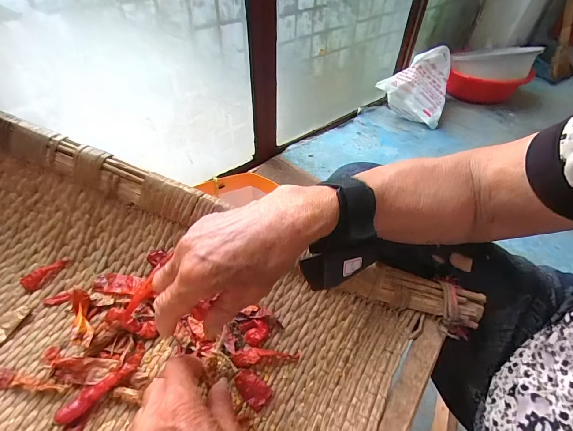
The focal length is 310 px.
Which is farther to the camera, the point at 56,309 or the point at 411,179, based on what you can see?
the point at 56,309

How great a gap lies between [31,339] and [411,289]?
0.384 meters

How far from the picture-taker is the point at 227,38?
904 millimetres

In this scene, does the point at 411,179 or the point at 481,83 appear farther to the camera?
the point at 481,83

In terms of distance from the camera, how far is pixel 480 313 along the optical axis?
11.71 inches

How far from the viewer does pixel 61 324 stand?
1.062ft

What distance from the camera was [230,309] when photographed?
0.234 metres

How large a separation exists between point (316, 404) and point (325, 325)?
0.069 m

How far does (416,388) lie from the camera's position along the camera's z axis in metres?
0.268

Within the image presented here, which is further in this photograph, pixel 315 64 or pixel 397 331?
pixel 315 64

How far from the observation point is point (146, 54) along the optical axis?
30.21 inches

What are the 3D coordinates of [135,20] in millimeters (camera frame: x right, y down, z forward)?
(-343, -443, 704)

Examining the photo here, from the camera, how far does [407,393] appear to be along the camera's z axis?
265 mm

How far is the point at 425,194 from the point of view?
0.266 meters

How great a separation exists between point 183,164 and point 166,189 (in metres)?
0.688

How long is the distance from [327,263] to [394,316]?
0.109 m

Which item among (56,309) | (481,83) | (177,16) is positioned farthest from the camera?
(481,83)

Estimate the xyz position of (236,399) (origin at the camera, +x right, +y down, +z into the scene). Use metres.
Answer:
(-0.045, 0.164, 0.274)

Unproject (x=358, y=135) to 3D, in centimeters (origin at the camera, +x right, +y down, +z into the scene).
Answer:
(31.3, -34.8, 134.2)

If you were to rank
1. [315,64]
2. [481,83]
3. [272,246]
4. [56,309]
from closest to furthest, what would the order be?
[272,246] → [56,309] → [315,64] → [481,83]

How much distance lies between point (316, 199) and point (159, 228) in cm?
20.5

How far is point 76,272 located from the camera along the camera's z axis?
360mm

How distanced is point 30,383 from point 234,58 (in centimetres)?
92.2
